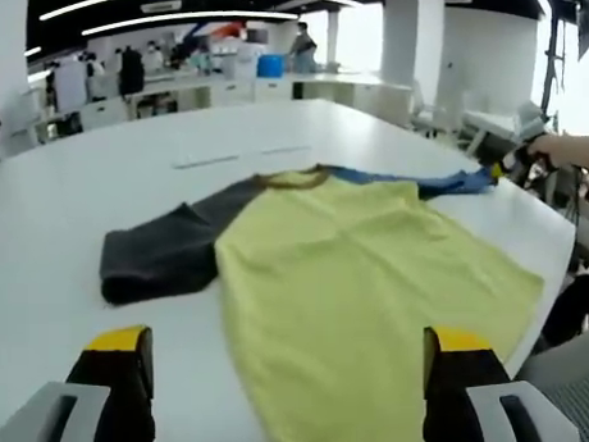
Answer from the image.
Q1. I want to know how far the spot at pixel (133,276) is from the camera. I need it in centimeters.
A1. Roughly 23.3cm

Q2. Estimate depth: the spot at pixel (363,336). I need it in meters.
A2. Roughly 0.216m

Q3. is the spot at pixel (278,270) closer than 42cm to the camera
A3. Yes

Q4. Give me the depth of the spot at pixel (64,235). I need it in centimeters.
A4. Roughly 30.3cm

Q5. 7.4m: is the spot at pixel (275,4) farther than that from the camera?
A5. No

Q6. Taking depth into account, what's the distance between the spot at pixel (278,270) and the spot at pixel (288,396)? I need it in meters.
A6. Roughly 0.132m

